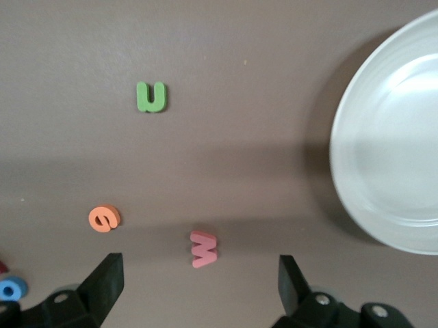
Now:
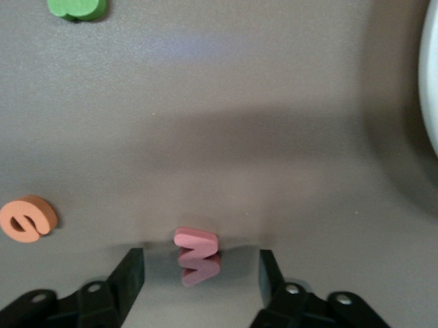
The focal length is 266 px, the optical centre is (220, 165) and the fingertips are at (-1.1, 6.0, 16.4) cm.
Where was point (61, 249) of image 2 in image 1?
[120, 238]
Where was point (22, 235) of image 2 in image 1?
[101, 227]
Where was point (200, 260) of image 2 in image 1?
[205, 251]
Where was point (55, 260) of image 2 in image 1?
[116, 245]
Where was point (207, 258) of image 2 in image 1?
[209, 250]
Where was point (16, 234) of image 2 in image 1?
[97, 226]
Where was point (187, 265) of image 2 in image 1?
[196, 254]
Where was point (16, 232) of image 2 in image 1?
[97, 225]
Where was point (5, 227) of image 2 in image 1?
[91, 222]
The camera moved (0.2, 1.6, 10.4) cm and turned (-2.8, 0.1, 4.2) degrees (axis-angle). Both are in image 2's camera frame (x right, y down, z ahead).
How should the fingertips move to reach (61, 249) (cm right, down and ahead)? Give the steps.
Same point in image 1: (120, 238)
Lens distortion: small
Corrected for the turn = (120, 238) rotated by (2.8, -0.1, -4.2) degrees = (126, 231)
Disparity in x = 126 − 61 = 65 px
Pixels from centre = 126 − 220 = -94 px
Depth = (focal length × move right − pixels from centre × move ahead) / disparity = (266 × 0.2 − (-94) × 10.4) / 65 = (53.2 − (-977.6)) / 65 = 1030.8 / 65 = 15.9 cm
Right of the camera ≈ -9.7 cm
Down from the camera ≈ 5.1 cm
Offset = (right, down, depth) − fingertips = (-9.7, 5.1, 15.9) − (-1.1, 6.0, 16.4) = (-8.6, -0.9, -0.5) cm
If I closed now, would that point be between the fingertips? no
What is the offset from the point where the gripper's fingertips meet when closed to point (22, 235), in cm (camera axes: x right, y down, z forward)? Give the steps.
Same point in image 1: (101, 227)
Lens distortion: small
Corrected for the turn = (101, 227) rotated by (2.8, -0.1, -4.2) degrees = (106, 222)
Disparity in x = 106 − 22 = 84 px
Pixels from centre = 106 − 220 = -114 px
Depth = (focal length × move right − pixels from centre × move ahead) / disparity = (266 × 0.2 − (-114) × 10.4) / 84 = (53.2 − (-1185.6)) / 84 = 1238.8 / 84 = 14.7 cm
Right of the camera ≈ -11.1 cm
Down from the camera ≈ 4.0 cm
Offset = (right, down, depth) − fingertips = (-11.1, 4.0, 14.7) − (-1.1, 6.0, 16.4) = (-10.0, -2.0, -1.7) cm
If I closed now, would that point be between the fingertips? no
